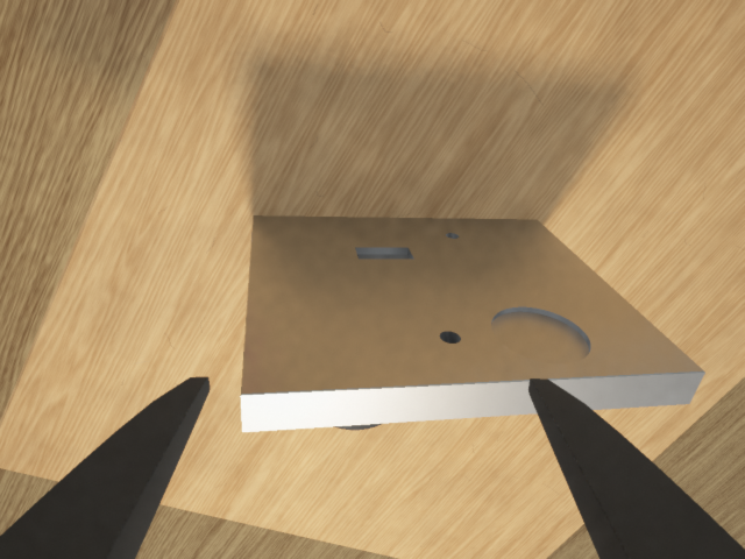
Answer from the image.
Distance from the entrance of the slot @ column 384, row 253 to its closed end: 0.5 cm
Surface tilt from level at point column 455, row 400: 0°
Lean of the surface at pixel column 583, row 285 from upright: 0°
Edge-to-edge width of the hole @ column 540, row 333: 4.9 cm
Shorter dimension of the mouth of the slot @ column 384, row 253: 1.6 cm
